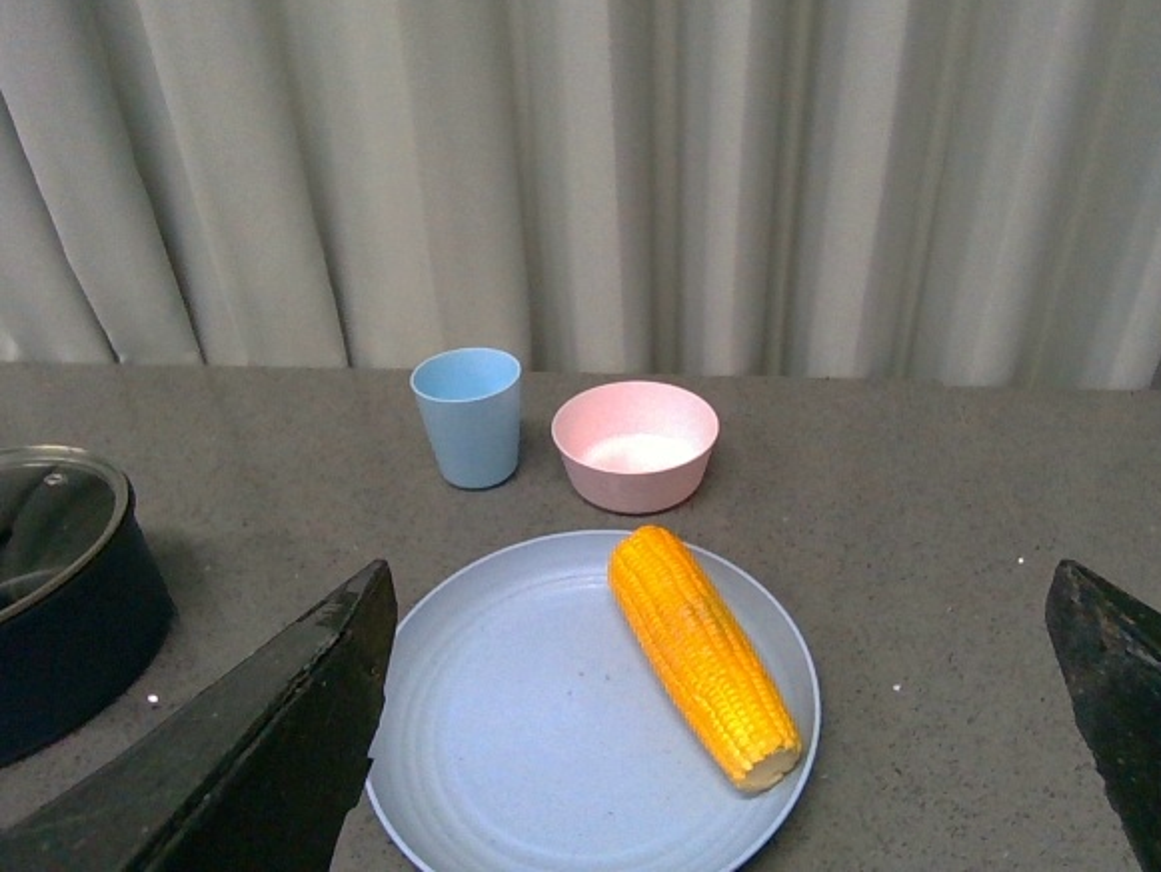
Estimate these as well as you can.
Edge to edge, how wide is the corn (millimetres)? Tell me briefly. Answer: A gripper closing on the corn needs an opening of about 48mm.
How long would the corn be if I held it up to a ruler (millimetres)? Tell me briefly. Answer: The real-world length of the corn comes to approximately 151mm.
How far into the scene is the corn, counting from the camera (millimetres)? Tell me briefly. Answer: The estimated depth of the corn from the camera is 379mm.
